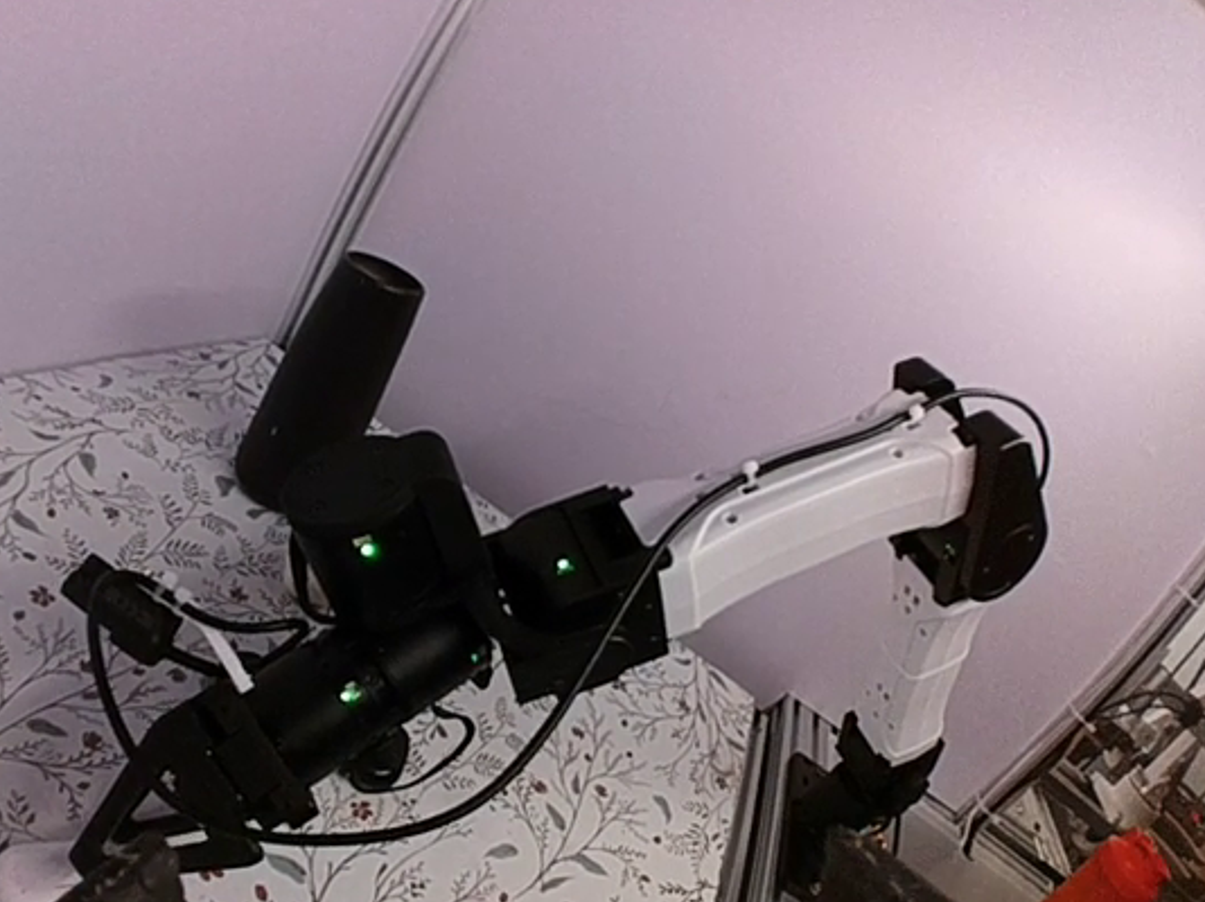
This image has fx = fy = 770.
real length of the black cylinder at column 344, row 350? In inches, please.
8.6
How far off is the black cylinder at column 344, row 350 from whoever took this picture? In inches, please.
22.1
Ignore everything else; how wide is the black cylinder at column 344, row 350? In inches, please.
3.2
